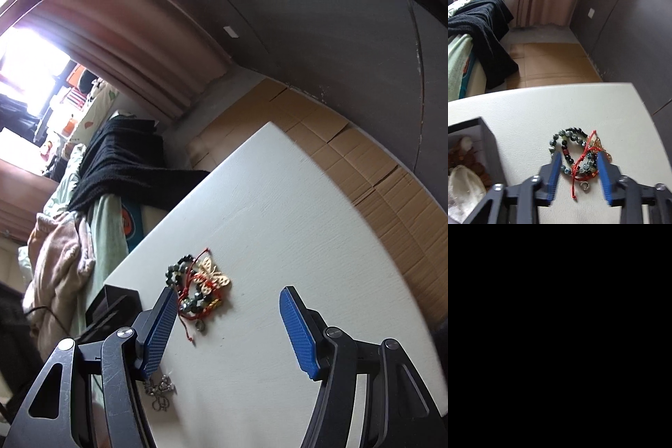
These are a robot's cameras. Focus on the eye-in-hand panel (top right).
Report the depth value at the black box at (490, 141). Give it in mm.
It's about 126mm away.

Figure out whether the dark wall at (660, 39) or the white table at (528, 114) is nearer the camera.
The white table is the nearer one.

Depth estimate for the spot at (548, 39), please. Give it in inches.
Depth: 43.8in.

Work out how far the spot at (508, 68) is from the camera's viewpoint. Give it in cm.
Around 70.0cm.

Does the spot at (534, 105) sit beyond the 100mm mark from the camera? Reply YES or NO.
YES

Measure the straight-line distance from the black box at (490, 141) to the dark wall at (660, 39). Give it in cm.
~72.1cm

